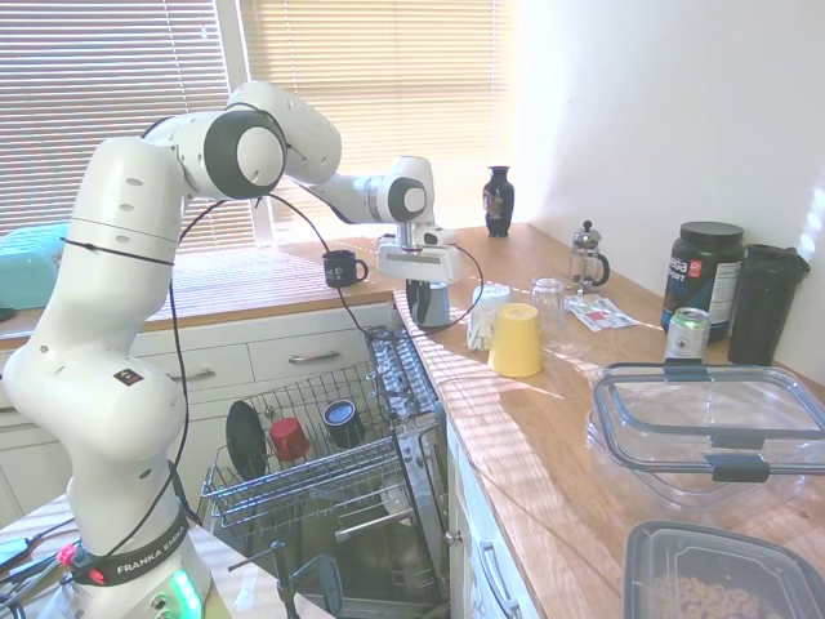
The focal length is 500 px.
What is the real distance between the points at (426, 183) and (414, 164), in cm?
4.5
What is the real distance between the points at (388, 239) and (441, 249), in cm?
15.6
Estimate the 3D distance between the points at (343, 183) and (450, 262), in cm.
26.1
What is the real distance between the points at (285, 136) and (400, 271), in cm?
46.2
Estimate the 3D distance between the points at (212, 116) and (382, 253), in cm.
56.0
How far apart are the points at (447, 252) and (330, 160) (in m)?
0.337
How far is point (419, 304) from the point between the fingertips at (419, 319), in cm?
4.0
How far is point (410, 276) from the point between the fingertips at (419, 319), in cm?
10.2
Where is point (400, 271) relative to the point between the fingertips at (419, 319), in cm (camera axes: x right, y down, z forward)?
-4.3, -10.5, -2.5
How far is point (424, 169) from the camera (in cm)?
100.3
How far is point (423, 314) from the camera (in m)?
1.114
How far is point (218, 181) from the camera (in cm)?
58.7
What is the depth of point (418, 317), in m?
1.111
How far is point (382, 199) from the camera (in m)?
0.930
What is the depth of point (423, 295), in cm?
109.0
